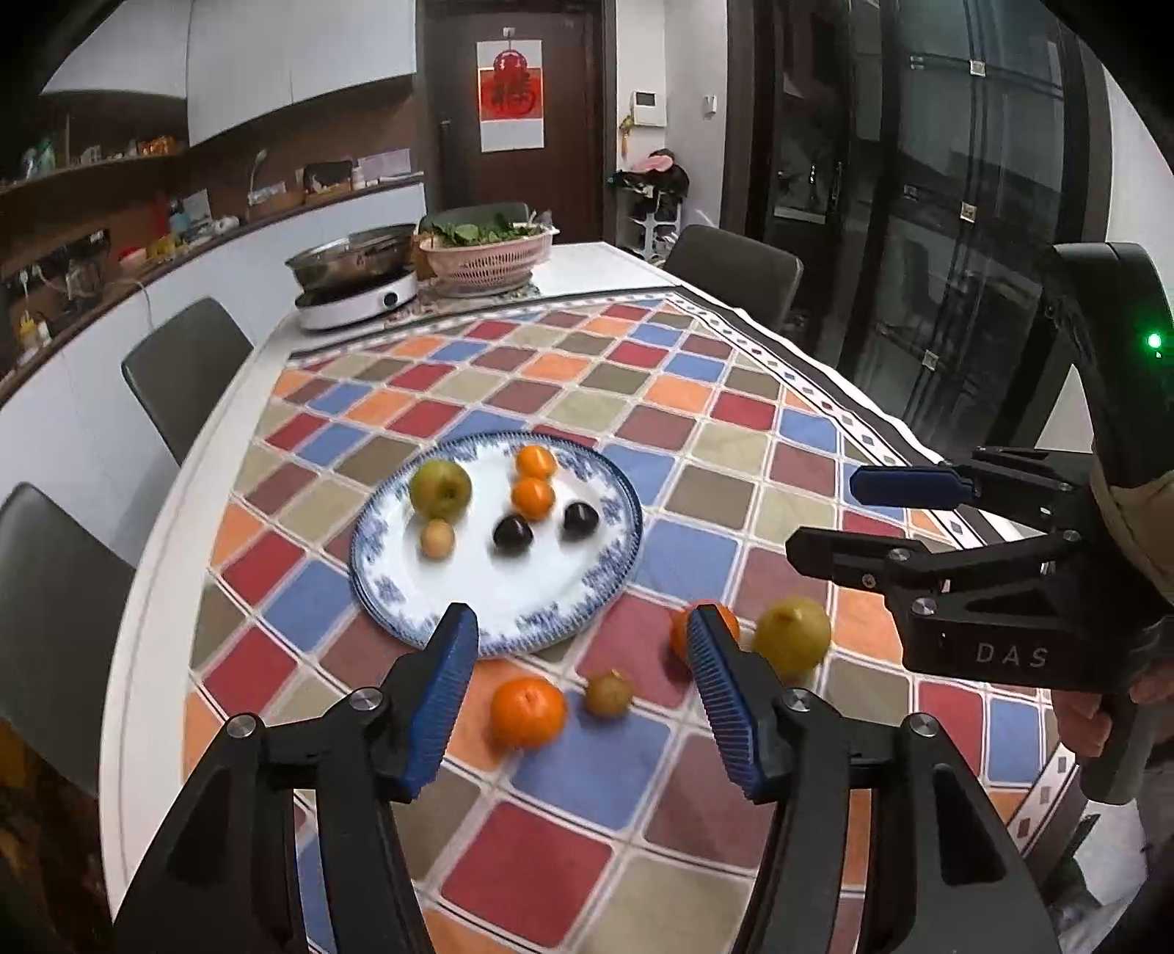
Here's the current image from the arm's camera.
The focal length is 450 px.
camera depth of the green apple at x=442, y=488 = 31.5 centimetres
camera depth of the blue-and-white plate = 28.7 centimetres
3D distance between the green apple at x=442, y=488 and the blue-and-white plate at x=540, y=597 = 10.6 centimetres
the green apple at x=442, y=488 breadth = 4.7 centimetres
